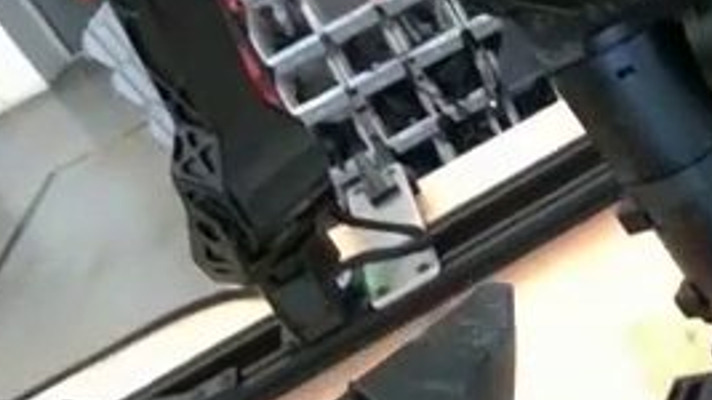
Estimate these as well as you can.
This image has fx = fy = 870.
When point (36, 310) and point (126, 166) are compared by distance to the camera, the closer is point (36, 310).
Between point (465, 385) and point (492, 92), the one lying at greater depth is point (492, 92).
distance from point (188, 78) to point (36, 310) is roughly 308 cm
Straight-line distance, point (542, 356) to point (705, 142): 25 cm.
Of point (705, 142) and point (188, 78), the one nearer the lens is point (705, 142).
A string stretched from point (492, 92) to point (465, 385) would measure 215 cm.
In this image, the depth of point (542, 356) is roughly 48 cm.
